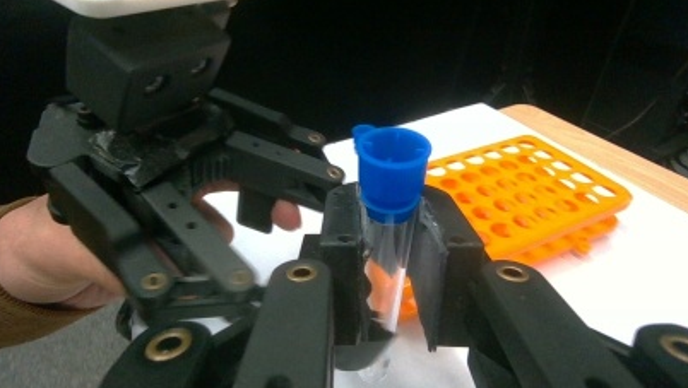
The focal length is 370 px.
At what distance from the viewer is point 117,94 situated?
0.435 feet

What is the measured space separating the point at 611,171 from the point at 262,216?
0.44 m

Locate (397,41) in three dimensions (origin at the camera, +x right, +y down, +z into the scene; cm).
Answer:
(17.9, -50.2, 122.5)

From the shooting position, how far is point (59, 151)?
132 millimetres

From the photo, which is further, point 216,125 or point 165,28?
point 216,125

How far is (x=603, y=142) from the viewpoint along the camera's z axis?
1.639 feet

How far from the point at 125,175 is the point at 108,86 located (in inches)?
1.28

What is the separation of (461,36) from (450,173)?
121.4 centimetres

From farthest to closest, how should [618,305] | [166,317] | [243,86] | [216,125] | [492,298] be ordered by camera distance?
1. [243,86]
2. [618,305]
3. [216,125]
4. [166,317]
5. [492,298]

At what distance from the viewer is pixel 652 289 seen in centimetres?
29.0

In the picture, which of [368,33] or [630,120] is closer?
[368,33]

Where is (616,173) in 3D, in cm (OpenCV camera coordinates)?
(32.9, -2.5, 44.1)

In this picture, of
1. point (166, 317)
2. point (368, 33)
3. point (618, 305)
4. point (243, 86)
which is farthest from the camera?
point (368, 33)

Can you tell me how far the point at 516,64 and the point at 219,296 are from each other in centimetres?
158.1

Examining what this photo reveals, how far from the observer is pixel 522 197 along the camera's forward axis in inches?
12.49

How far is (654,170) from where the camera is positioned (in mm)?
444

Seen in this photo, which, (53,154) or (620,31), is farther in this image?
(620,31)

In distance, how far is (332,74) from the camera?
114.9 cm

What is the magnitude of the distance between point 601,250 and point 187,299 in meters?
0.35

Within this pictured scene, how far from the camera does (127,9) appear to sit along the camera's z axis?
11.4 cm

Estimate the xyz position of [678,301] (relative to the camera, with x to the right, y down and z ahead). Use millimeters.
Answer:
(257, 83, 280)

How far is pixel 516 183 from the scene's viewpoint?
32.8 centimetres

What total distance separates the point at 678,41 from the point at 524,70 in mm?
454
